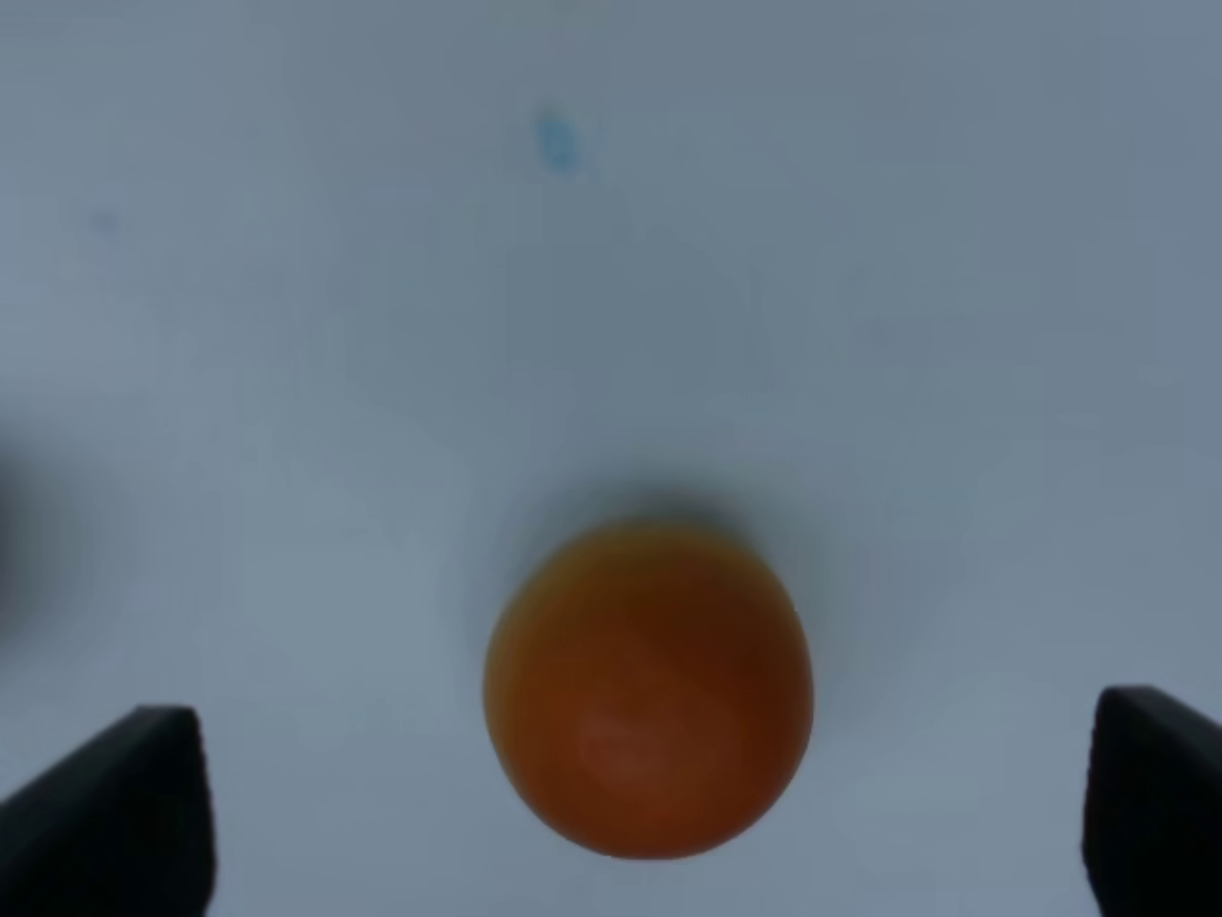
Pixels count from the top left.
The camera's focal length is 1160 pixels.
object width the orange-red fruit at [652, 692] (mm) = 64
